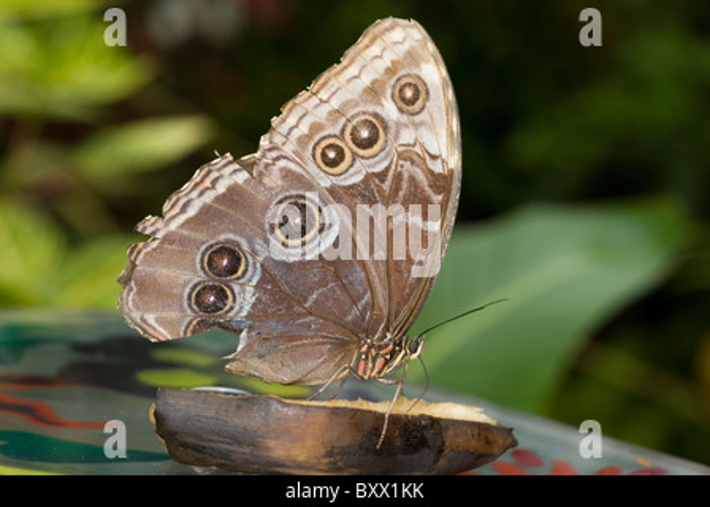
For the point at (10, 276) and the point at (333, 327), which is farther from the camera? the point at (10, 276)
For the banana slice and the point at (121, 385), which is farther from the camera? the point at (121, 385)
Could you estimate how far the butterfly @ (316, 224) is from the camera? 0.310 metres
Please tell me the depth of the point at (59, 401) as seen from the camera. 0.298 metres
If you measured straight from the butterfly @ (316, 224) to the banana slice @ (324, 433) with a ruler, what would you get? 0.055 metres
